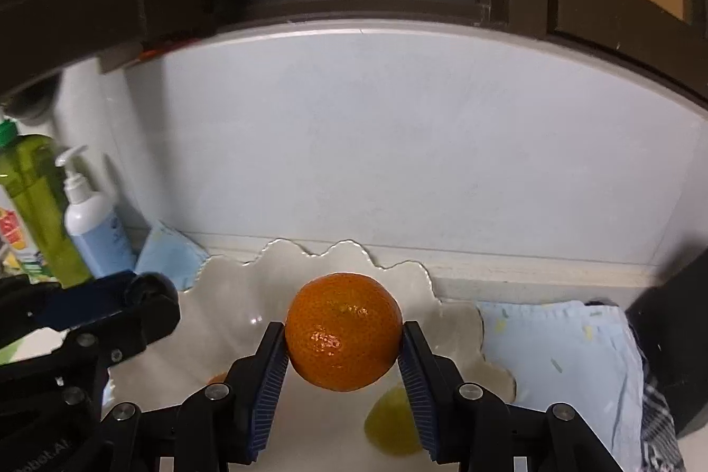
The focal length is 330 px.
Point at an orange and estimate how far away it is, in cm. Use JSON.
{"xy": [342, 322], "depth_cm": 10.6}
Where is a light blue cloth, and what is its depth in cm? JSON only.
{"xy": [169, 253], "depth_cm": 31.6}
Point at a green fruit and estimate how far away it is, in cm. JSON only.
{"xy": [389, 425], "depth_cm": 18.1}
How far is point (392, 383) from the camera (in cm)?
24.0
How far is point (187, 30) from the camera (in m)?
0.223
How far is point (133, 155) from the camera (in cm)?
27.7
